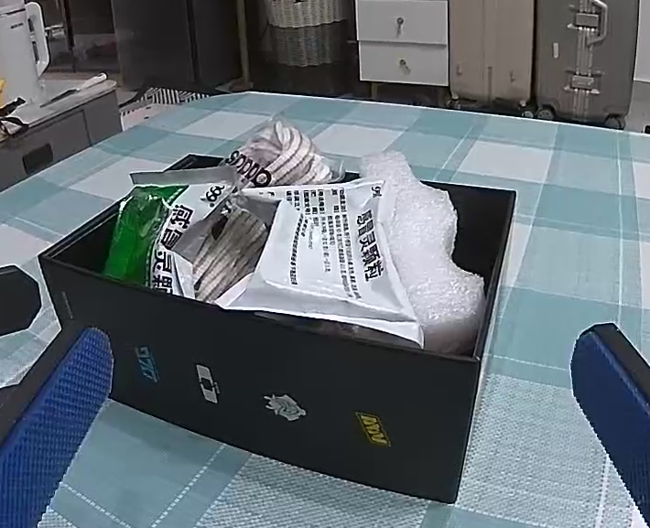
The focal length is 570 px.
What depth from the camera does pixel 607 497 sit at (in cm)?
19.5

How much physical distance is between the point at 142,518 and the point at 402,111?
55.0 cm

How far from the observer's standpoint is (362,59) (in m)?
2.08

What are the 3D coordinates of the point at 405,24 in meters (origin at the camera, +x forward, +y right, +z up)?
(1.927, 0.297, 0.879)

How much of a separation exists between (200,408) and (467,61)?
1.92 meters

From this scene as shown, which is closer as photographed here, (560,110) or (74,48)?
(560,110)

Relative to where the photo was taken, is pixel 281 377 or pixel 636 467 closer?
pixel 636 467

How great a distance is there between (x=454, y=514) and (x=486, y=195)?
147mm

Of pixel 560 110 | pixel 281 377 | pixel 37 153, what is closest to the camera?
pixel 281 377

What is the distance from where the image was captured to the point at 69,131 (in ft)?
3.64

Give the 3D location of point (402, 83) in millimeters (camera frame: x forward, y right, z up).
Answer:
(2131, 308, 709)

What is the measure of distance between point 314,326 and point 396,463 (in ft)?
0.20

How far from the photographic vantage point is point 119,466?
221 mm

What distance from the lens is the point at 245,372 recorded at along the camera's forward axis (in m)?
0.20

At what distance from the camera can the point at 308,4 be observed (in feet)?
6.86

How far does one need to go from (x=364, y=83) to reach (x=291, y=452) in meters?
2.14

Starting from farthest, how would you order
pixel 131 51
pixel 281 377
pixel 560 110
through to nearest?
1. pixel 131 51
2. pixel 560 110
3. pixel 281 377

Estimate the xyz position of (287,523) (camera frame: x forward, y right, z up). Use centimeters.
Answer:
(19.8, -1.5, -10.0)

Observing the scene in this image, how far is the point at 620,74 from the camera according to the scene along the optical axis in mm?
1651

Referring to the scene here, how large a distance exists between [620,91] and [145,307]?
192.5 centimetres

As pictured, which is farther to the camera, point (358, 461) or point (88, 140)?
point (88, 140)

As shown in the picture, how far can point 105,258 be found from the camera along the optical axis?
0.25 metres

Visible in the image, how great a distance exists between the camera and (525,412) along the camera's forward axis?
9.55 inches
